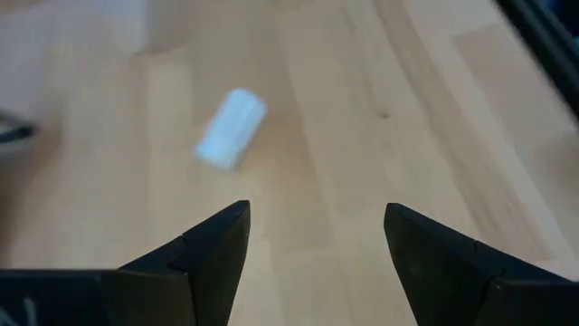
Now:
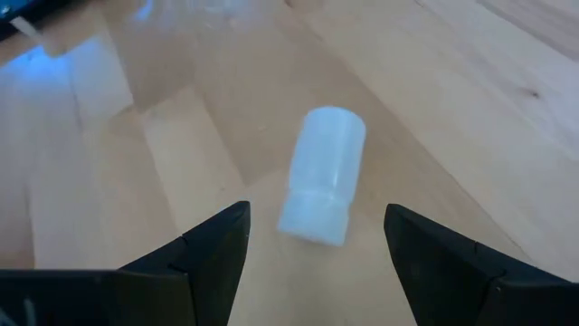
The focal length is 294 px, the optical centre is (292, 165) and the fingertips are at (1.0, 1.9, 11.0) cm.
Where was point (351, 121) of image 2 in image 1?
[253, 107]
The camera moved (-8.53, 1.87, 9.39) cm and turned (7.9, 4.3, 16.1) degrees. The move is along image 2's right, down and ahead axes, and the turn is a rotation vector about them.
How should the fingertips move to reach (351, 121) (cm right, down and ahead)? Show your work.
Match in image 1: (253, 107)
Lens distortion: small
Without the rotation = (253, 107) rotated by (-7.9, -4.3, -16.1) degrees = (222, 163)
Parallax in x = 222 - 351 = -129 px
Pixels from centre = 222 - 292 = -70 px
Depth = (focal length * move right - pixels from centre * move ahead) / parallax = (294 * (-8.53) - (-70) * 9.39) / (-129) = (-2507.82 - (-657.3)) / (-129) = -1850.52 / (-129) = 14.3 cm
Right of the camera = (x - centre x) * depth / focal length = (351 - 292) * 14.3 / 294 = 2.9 cm
Down from the camera = (y - centre y) * depth / focal length = (121 - 165) * 14.3 / 294 = -2.1 cm
Offset = (right, down, depth) - fingertips = (2.9, -2.1, 14.3) - (1.0, 1.9, 11.0) = (1.9, -4.0, 3.3) cm
Between the fingers? no
